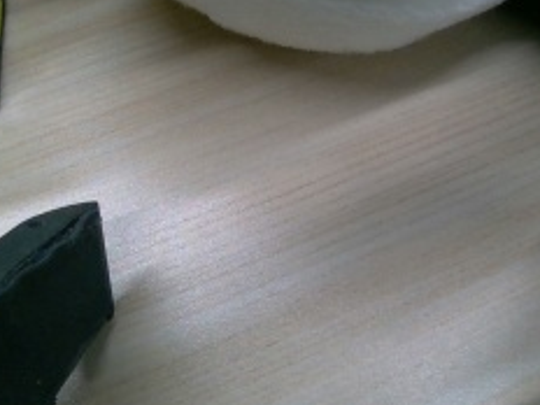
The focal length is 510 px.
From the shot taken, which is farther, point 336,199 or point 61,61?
point 61,61

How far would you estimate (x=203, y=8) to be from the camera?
0.10m

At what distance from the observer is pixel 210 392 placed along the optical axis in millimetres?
92

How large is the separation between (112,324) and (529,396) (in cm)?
7.8

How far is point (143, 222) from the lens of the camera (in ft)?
0.35

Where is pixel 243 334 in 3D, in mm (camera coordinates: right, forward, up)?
(-5, 96, -25)

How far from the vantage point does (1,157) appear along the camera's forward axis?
0.12 m

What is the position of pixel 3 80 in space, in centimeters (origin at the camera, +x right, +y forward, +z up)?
(-6.4, 12.7, 3.0)

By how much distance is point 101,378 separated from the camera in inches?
3.74

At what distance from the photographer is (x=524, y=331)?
0.09 meters

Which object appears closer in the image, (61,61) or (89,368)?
(89,368)

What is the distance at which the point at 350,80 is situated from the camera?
12.0cm

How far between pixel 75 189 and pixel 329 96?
0.06 meters

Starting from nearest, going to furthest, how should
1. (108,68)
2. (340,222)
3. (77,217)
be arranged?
1. (77,217)
2. (340,222)
3. (108,68)

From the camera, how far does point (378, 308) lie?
96 mm

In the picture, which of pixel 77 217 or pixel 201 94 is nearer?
pixel 77 217

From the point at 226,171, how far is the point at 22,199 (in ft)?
0.14

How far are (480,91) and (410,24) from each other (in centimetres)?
4.0

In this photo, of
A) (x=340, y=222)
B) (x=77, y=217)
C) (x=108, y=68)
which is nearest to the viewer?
(x=77, y=217)

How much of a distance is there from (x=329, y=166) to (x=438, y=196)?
0.080 ft

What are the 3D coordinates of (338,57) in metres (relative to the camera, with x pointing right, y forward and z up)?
(0.017, 0.122, 0.036)

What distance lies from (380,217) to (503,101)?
0.04 m

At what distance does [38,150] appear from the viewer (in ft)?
0.39
